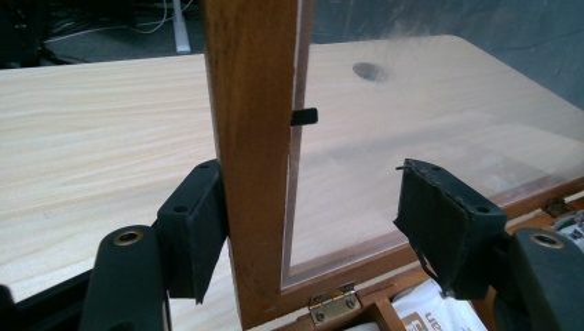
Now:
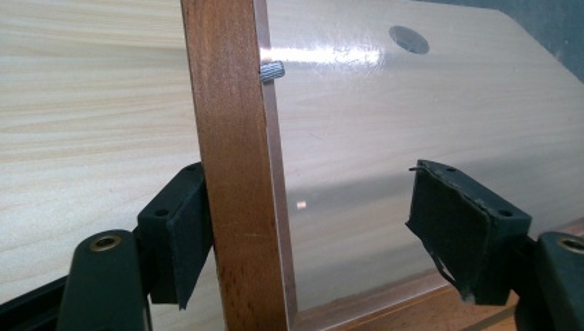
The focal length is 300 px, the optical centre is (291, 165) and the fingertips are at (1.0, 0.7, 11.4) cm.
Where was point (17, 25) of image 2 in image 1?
[65, 112]
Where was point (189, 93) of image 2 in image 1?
[195, 139]
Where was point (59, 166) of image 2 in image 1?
[104, 203]
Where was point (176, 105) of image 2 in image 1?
[185, 149]
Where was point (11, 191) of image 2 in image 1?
[73, 223]
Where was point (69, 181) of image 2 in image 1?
[111, 213]
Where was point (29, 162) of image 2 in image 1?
[82, 203]
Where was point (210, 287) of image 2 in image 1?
[223, 275]
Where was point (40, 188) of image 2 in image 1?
[93, 219]
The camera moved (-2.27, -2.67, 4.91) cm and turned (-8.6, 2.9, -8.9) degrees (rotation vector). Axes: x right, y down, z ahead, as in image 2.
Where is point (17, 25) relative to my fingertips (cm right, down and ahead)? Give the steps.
In image 1: (65, 112)
Lens distortion: small
With the camera's turn undone = (65, 112) rotated by (8.6, -2.9, 8.9) degrees = (44, 21)
Parallax in x = 44 - 17 = 27 px
Pixels from centre = 44 - 291 = -247 px
Depth = (focal length · move right - pixels from centre · move ahead) / parallax = (300 · (-2.27) - (-247) · 4.91) / 27 = (-681 - (-1212.77)) / 27 = 531.77 / 27 = 19.7 cm
Right of the camera ≈ -18.2 cm
Down from the camera ≈ -9.2 cm
From the fingertips = (right, down, depth) - fingertips = (-18.2, -9.2, 19.7) - (1.0, 0.7, 11.4) = (-19.2, -9.9, 8.3) cm
Between the fingers? no
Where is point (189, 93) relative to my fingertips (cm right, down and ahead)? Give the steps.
In image 1: (195, 139)
Lens distortion: small
With the camera's turn undone = (195, 139) rotated by (8.6, -2.9, 8.9) degrees = (184, 75)
Parallax in y = 75 - 93 = -18 px
Pixels from centre = 75 - 165 = -90 px
Depth = (focal length · move down - pixels from centre · move ahead) / parallax = (300 · (-2.67) - (-90) · 4.91) / (-18) = (-801 - (-441.9)) / (-18) = -359.1 / (-18) = 20.0 cm
Right of the camera = (x - centre x) · depth / focal length = (189 - 291) · 20.0 / 300 = -6.8 cm
Down from the camera = (y - centre y) · depth / focal length = (93 - 165) · 20.0 / 300 = -4.8 cm
From the fingertips = (right, down, depth) - fingertips = (-6.8, -4.8, 20.0) - (1.0, 0.7, 11.4) = (-7.8, -5.5, 8.6) cm
Between the fingers? no
